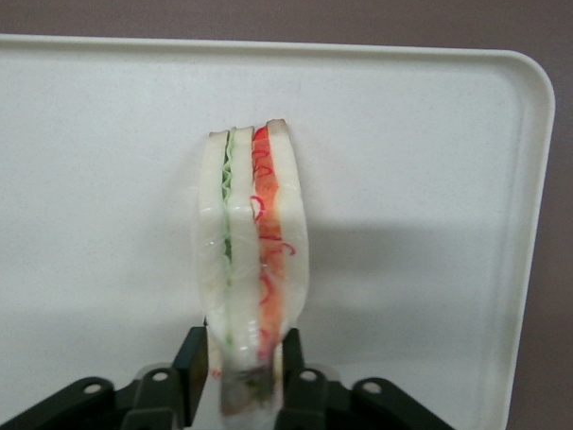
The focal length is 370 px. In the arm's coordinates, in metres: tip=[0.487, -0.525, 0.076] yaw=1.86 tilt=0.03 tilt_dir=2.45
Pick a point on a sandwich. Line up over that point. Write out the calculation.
Sandwich: pixel (252, 253)
Going straight down, the gripper lands at: (245, 346)
Error right in the image: about 0.004 m
Error up in the image: about 0.043 m
Image right, in the arm's axes = (cos(yaw), sin(yaw)) = (cos(1.86), sin(1.86)) = (-0.285, 0.958)
Image up, in the arm's axes = (-sin(yaw), cos(yaw)) = (-0.958, -0.285)
Move = error right * image right + error up * image up = 0.004 * (-0.285, 0.958) + 0.043 * (-0.958, -0.285) = (-0.042, -0.008) m
New position = tip + move = (0.487, -0.525) + (-0.042, -0.008) = (0.445, -0.533) m
Length of the move = sqrt((-0.042)^2 + (-0.008)^2) = 0.043 m
Already lined up (within 0.02 m)? 0.043 >= 0.02, so no
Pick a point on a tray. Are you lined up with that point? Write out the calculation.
Tray: pixel (422, 167)
Going straight down, the gripper lands at: (245, 346)
Error right in the image: about 0.105 m
Error up in the image: about 0.078 m
Image right, in the arm's axes = (cos(yaw), sin(yaw)) = (cos(1.86), sin(1.86)) = (-0.285, 0.958)
Image up, in the arm's axes = (-sin(yaw), cos(yaw)) = (-0.958, -0.285)
Move = error right * image right + error up * image up = 0.105 * (-0.285, 0.958) + 0.078 * (-0.958, -0.285) = (-0.105, 0.078) m
New position = tip + move = (0.487, -0.525) + (-0.105, 0.078) = (0.382, -0.447) m
Length of the move = sqrt((-0.105)^2 + 0.078^2) = 0.131 m
Lined up (within 0.02 m)? 0.131 >= 0.02, so no
